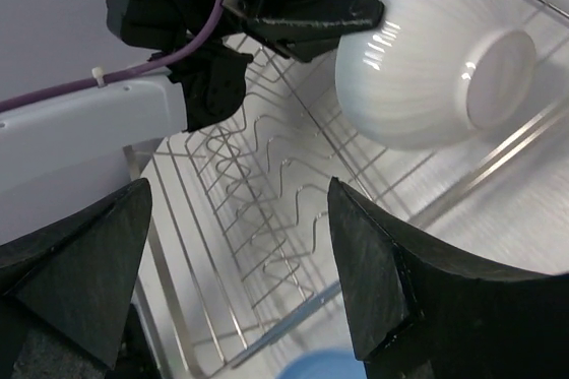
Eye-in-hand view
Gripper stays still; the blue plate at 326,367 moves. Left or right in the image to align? left
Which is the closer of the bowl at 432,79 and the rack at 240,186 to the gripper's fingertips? the bowl
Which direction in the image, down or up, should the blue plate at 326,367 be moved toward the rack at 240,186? up
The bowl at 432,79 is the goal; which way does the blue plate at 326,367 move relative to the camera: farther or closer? closer
